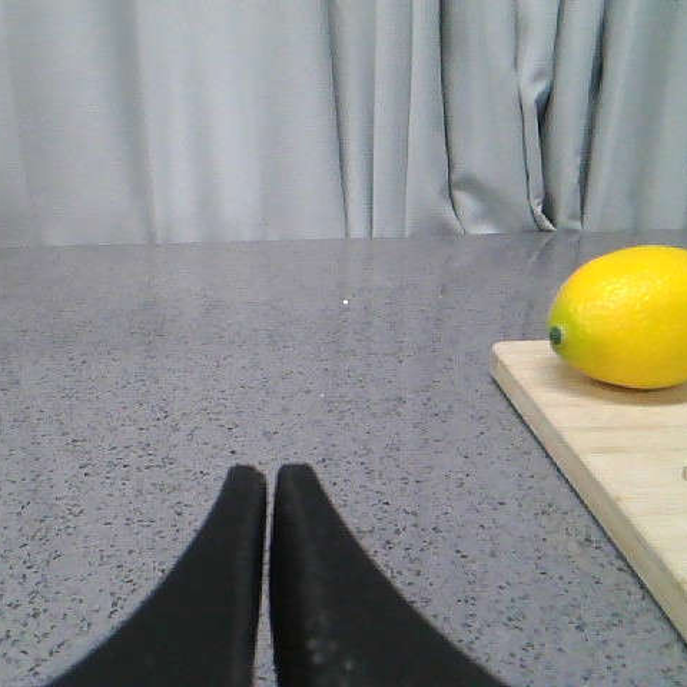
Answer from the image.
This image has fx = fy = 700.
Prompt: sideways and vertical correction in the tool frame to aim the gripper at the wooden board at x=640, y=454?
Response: right 0.147 metres; down 0.078 metres

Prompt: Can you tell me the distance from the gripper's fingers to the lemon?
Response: 0.244 metres

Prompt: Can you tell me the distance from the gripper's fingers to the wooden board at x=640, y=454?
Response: 0.220 metres

